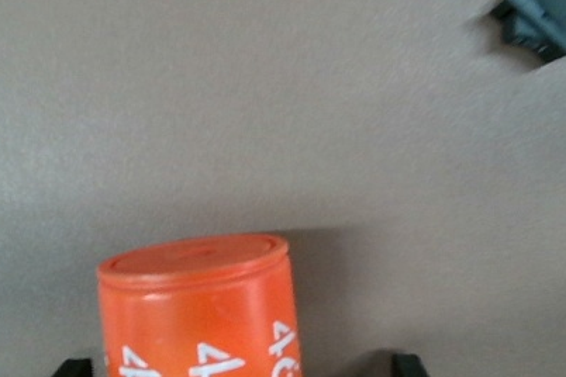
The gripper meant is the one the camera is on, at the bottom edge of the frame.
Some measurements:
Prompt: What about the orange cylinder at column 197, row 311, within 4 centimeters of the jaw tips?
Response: No.

